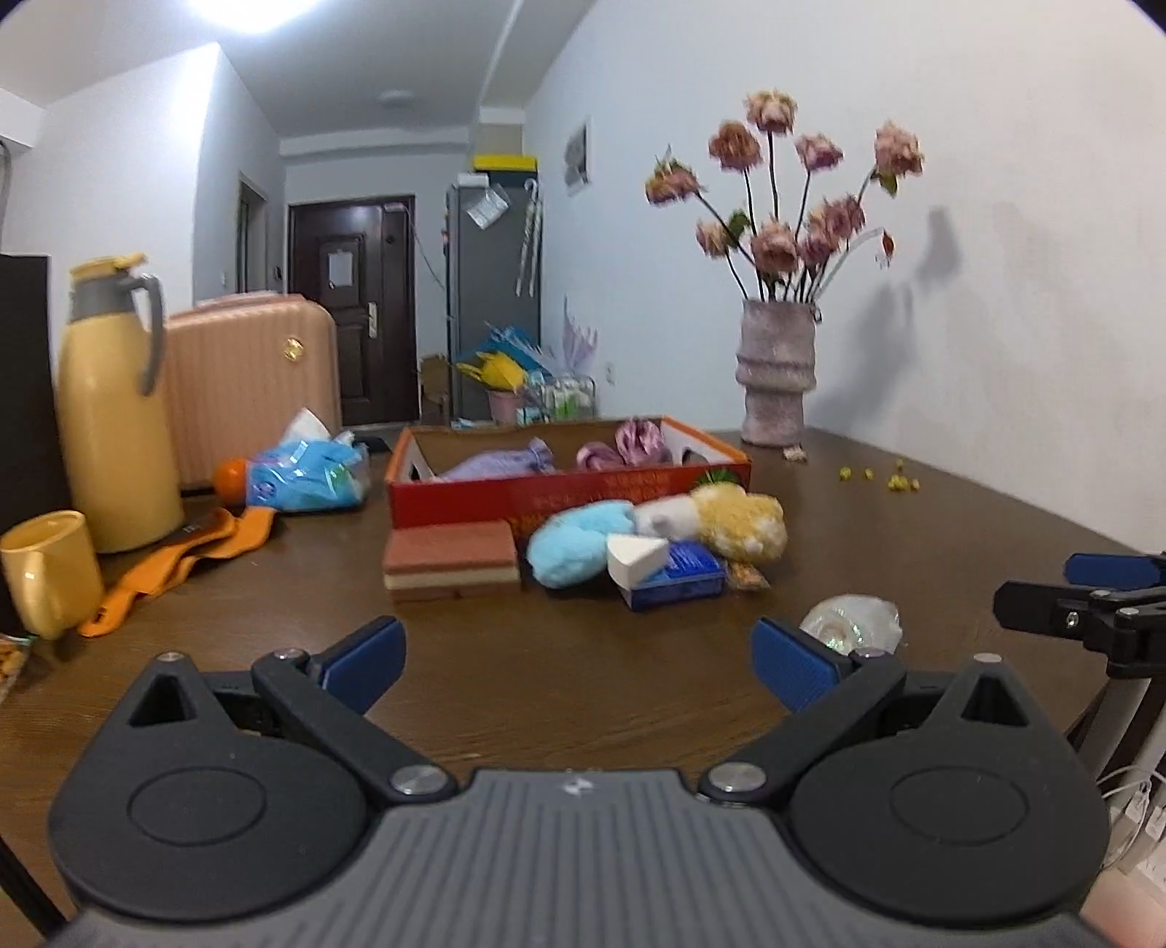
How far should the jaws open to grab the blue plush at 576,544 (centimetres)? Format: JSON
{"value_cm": 8.0}

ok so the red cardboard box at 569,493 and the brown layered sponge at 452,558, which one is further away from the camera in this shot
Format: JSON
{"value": "red cardboard box"}

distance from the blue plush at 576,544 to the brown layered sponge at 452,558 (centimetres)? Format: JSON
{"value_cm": 8.9}

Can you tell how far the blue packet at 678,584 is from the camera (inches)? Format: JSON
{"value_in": 14.6}

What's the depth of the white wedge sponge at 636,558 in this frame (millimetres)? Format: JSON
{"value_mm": 353}

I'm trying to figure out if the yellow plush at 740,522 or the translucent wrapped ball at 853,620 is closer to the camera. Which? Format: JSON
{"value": "translucent wrapped ball"}

